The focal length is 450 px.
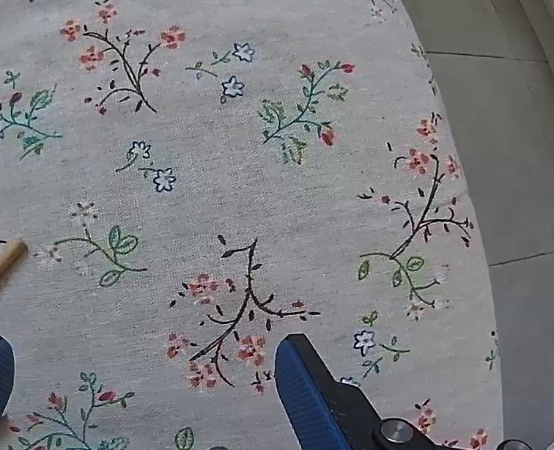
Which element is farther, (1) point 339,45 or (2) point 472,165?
(2) point 472,165

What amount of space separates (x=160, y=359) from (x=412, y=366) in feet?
0.325

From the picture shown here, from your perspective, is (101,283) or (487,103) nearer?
(101,283)

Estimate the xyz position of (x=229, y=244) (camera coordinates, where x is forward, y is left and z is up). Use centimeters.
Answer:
(16.4, 1.8, -0.7)

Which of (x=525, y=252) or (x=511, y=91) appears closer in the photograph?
(x=525, y=252)

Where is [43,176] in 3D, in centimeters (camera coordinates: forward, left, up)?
(15.5, 8.9, 1.9)

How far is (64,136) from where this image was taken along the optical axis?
16.0cm

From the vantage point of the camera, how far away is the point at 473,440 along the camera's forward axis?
0.169 m

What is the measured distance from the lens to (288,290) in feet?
0.543

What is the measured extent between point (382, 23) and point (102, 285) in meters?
0.169

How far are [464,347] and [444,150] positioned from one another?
3.25 inches

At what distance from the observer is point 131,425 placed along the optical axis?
0.146 meters

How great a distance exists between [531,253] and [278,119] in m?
0.542

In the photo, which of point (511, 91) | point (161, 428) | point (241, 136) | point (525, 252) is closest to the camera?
point (161, 428)

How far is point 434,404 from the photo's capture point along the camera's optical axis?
16.8 centimetres

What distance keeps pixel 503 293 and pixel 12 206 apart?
578 millimetres

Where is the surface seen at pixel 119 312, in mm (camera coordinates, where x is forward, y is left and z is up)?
(153, 56, -32)

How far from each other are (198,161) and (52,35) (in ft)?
0.291

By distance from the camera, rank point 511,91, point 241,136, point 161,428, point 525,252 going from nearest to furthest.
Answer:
1. point 161,428
2. point 241,136
3. point 525,252
4. point 511,91

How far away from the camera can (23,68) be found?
0.162m

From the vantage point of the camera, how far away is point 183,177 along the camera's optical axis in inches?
6.51

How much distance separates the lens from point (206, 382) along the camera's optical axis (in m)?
0.154

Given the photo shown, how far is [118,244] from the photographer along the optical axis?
0.157 metres
